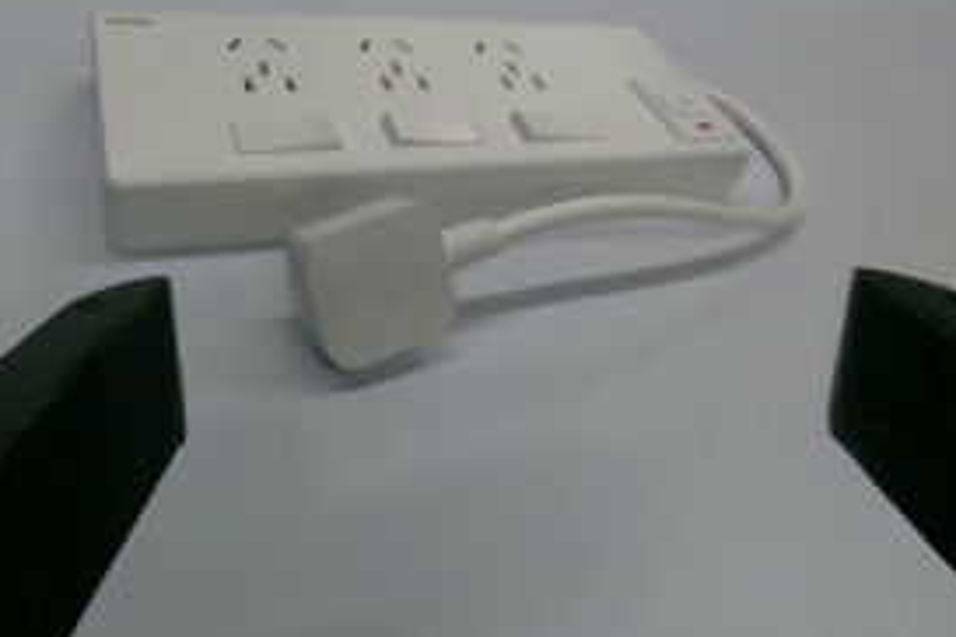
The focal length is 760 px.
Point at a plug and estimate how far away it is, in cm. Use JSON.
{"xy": [369, 257], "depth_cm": 18.0}
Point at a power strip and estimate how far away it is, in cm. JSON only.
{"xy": [281, 117], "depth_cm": 22.2}
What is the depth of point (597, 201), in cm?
21.2
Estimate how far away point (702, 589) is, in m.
0.170
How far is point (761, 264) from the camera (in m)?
0.262
